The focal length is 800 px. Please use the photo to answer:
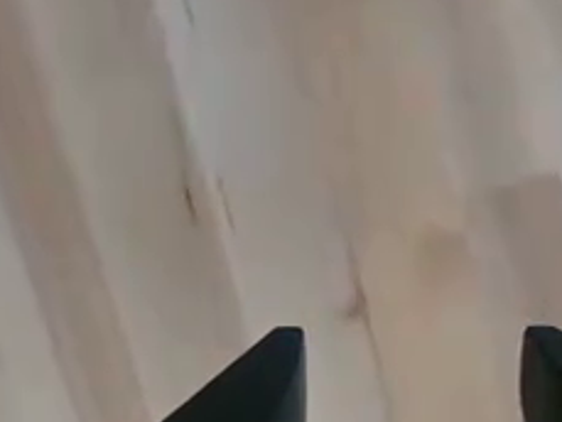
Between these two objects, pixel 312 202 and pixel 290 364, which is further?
pixel 312 202

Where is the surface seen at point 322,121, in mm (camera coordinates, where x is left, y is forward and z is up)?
(-16, 300, 33)

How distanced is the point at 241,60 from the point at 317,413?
13.6 cm

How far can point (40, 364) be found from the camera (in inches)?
11.67

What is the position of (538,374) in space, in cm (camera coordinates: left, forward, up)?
(-3.2, 9.7, -2.0)

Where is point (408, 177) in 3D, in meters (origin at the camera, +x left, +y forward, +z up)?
(-0.049, 0.303, 0.013)

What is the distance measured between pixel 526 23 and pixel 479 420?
157mm

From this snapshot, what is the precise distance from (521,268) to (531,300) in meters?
0.013

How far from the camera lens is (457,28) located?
11.87 inches

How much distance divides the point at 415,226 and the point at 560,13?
101 millimetres

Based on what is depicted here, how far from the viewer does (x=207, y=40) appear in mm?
296

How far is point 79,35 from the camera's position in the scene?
0.961 ft

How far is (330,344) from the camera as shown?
0.995ft

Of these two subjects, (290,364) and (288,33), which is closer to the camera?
(290,364)

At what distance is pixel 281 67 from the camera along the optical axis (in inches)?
11.72

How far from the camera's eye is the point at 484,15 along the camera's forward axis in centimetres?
30.2

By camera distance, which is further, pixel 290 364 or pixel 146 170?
pixel 146 170

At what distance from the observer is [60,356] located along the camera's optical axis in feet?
0.973

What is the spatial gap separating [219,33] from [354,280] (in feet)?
0.342

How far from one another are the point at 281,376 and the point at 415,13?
23.7 centimetres

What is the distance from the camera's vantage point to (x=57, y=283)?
29.6 centimetres
